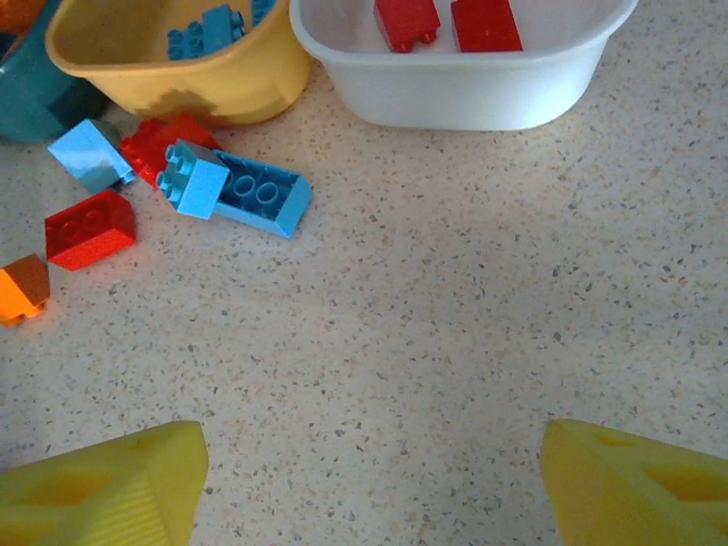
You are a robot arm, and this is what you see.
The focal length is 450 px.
Q1. Where the yellow tub at 109,42 is the reference, is the white tub at 430,88 right or left of it in the photo?
A1. right

Q2. Moving the gripper 10 inches ahead, are its fingertips left short of the white tub at 430,88?
A2. no

